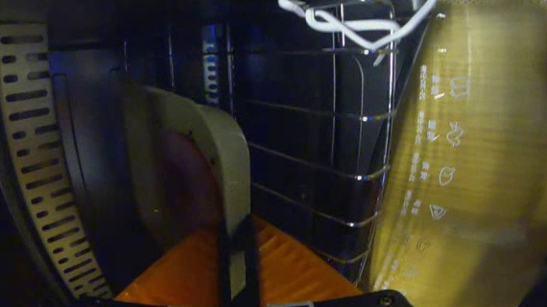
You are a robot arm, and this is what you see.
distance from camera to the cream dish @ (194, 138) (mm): 147
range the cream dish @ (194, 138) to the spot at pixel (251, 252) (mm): 68
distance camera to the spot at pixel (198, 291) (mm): 91
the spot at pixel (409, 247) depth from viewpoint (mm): 187
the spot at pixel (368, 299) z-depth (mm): 78
